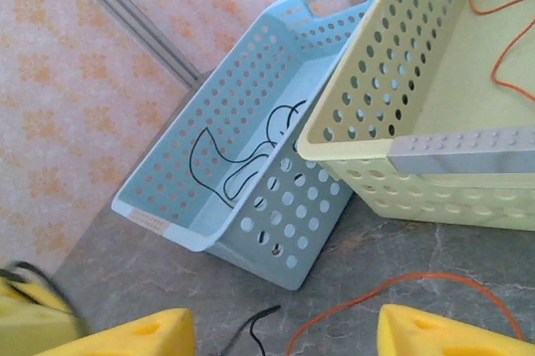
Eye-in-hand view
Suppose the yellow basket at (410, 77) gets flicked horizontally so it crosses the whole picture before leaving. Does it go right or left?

Left

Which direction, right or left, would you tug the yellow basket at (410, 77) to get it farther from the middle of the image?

Right

